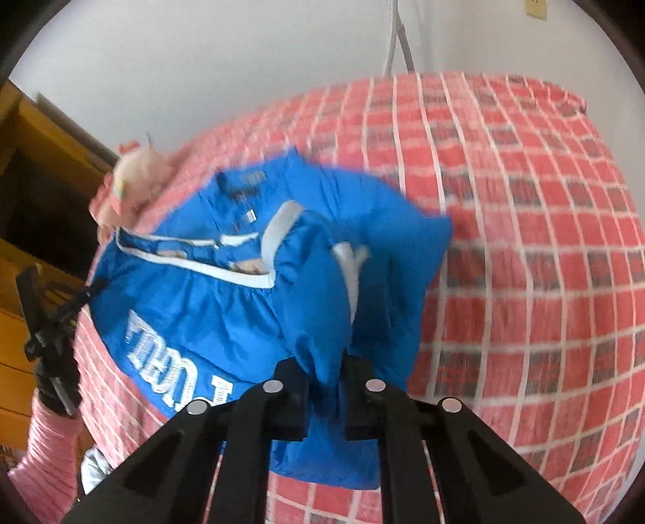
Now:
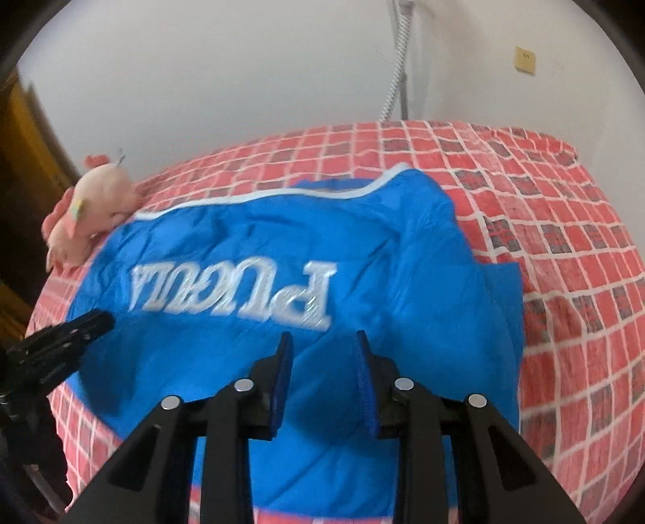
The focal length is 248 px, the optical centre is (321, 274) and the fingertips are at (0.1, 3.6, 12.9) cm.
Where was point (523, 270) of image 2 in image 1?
[470, 219]
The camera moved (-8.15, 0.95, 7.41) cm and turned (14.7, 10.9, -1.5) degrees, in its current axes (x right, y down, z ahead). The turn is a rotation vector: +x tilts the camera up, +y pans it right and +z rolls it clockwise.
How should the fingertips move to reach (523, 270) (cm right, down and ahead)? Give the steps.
In image 1: (470, 219)
Lens distortion: too large to triangulate
Estimated depth ≈ 17.9 cm
Right of the camera ≈ 19.3 cm
Down from the camera ≈ -0.4 cm
From the fingertips = (right, down, depth) - fingertips = (19.3, -0.4, 17.9) - (0.1, 3.6, 12.9) = (19.2, -4.0, 5.0) cm
Would closing now pinch that exact spot? no
